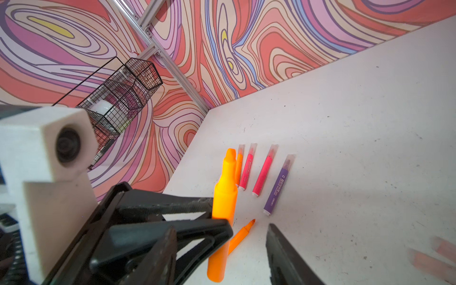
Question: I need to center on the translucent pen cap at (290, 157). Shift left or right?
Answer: Aligning the TCP with the translucent pen cap at (290, 157) requires a shift to the right.

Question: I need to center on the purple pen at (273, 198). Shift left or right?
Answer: Aligning the TCP with the purple pen at (273, 198) requires a shift to the right.

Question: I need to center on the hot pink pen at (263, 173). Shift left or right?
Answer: Aligning the TCP with the hot pink pen at (263, 173) requires a shift to the right.

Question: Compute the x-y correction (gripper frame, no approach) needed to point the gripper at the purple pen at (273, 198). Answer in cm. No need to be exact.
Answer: The sideways and vertical offset from the gripper's axis to the purple pen at (273, 198) is 11 cm right and 16 cm down.

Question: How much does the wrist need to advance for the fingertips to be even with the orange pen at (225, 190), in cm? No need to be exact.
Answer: The gripper's remaining advance to be level with the orange pen at (225, 190) is 2 cm.

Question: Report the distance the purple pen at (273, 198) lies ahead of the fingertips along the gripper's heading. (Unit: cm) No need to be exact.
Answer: Ignoring sideways offset, the purple pen at (273, 198) is ahead of the fingertips along the gripper's pointing direction by 18 cm.

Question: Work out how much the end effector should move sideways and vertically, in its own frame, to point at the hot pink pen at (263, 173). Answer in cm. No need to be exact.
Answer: Aligning the claw with the hot pink pen at (263, 173) in the tool frame takes 10 cm right and 14 cm down.

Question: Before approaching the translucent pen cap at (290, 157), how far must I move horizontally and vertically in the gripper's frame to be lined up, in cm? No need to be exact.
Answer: The sideways and vertical offset from the gripper's axis to the translucent pen cap at (290, 157) is 16 cm right and 11 cm down.

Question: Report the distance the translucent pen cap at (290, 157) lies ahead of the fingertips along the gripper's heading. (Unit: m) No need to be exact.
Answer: The approach-axis offset between the TCP and the translucent pen cap at (290, 157) is 0.25 m.

